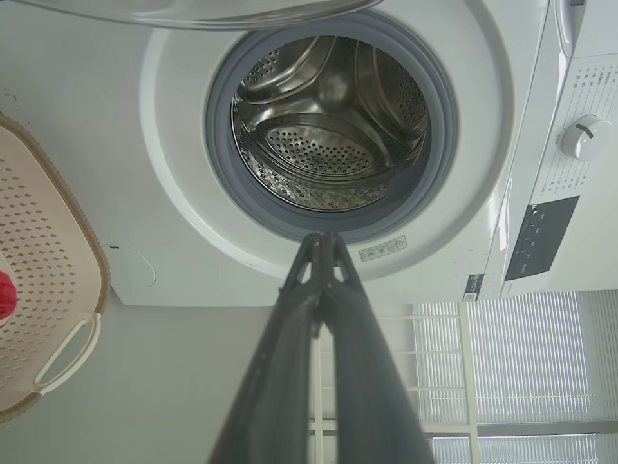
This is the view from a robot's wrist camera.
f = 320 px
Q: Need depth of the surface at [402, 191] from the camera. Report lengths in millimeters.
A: about 487 millimeters
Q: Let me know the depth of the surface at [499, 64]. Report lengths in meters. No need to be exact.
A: about 0.35 meters
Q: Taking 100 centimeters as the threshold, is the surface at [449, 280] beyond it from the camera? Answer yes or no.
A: no
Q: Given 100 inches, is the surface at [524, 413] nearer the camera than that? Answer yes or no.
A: yes
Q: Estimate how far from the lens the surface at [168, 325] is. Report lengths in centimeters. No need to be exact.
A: about 89 centimeters
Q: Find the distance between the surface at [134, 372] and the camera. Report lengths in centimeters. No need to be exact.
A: about 75 centimeters
